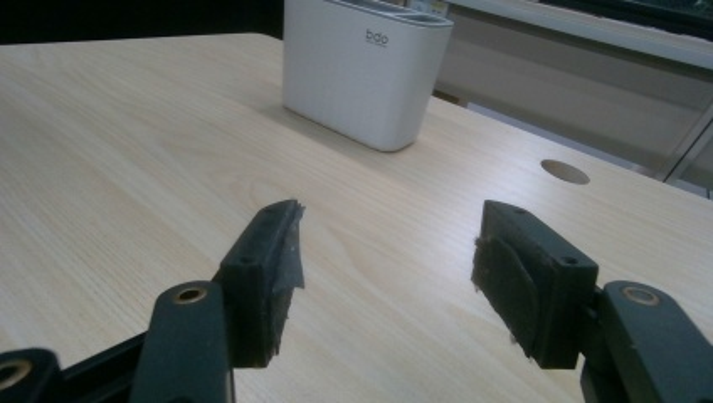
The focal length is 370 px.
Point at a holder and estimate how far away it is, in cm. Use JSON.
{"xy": [362, 71], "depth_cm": 30.6}
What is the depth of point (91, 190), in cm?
22.4
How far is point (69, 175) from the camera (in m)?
0.23
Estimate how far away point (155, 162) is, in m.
0.26
